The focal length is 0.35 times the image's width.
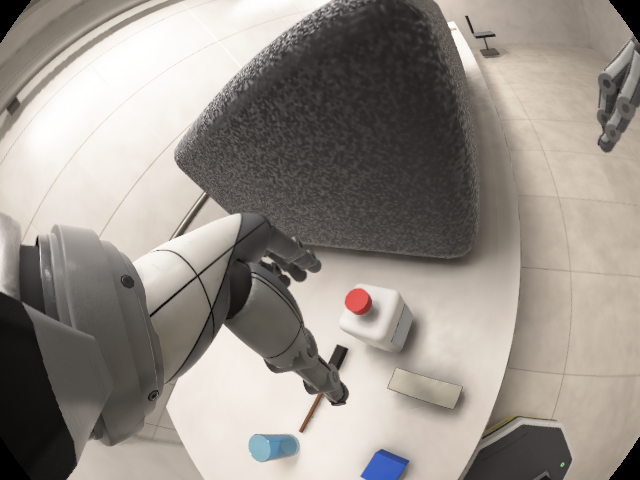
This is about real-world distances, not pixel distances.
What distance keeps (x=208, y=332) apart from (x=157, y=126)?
5.683ft

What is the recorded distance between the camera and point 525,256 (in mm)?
984

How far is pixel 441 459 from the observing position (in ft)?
0.684

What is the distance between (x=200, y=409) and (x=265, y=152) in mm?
802

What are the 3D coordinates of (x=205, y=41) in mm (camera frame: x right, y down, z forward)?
(-974, -1688, 1216)

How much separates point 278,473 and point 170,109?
1963mm

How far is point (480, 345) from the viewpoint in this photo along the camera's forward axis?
301mm

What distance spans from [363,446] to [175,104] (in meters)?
1.994

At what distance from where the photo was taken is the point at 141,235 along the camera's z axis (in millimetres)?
1158

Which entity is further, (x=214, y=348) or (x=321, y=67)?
(x=214, y=348)

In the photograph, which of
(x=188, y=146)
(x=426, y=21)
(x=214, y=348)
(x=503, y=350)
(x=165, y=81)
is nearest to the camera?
(x=426, y=21)

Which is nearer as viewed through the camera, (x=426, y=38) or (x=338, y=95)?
(x=426, y=38)

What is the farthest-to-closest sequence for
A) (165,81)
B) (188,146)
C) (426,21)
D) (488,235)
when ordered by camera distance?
(165,81)
(188,146)
(488,235)
(426,21)

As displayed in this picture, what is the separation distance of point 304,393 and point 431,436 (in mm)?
288

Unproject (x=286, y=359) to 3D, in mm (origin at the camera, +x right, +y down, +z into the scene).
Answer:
(-16, 56, 95)

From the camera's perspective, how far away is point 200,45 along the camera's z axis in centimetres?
119.8

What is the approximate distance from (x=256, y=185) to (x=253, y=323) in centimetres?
45.1

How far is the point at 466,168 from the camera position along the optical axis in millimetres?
250

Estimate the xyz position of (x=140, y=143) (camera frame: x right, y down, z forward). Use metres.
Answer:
(-1.193, -0.641, 1.073)

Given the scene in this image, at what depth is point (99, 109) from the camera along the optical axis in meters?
0.784

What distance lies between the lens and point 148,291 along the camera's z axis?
0.156ft

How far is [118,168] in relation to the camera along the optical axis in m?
0.987

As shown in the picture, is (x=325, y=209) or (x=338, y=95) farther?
(x=325, y=209)
